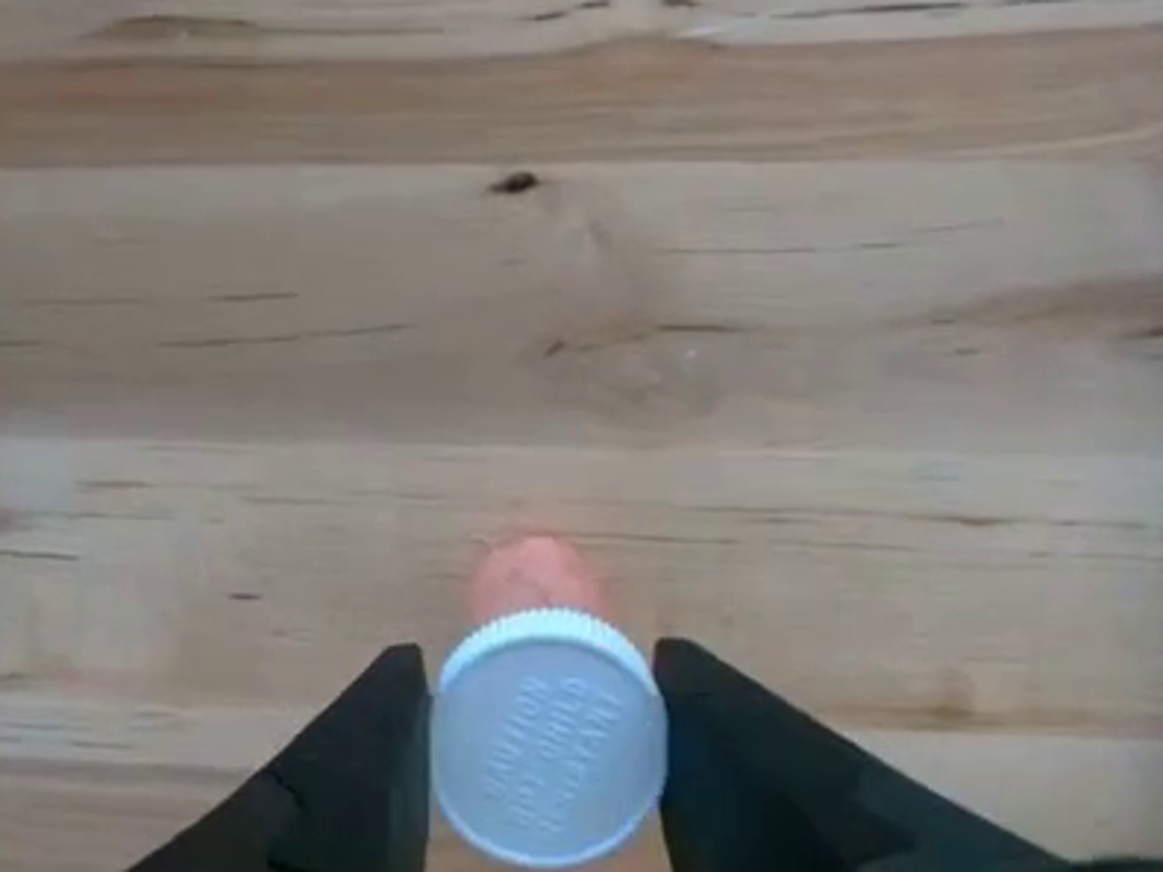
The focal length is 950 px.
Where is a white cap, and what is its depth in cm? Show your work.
Pixel: (547, 744)
Edges: (549, 609), (549, 867)
Apparent size = 867 − 609 = 258 px
Actual size ≈ 2.6 cm
Depth = focal length × actual size ÷ apparent size = 950 × 2.6 ÷ 258 = 9.6 cm
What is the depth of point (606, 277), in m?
0.153
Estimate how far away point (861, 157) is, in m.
0.146
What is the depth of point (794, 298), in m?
0.151
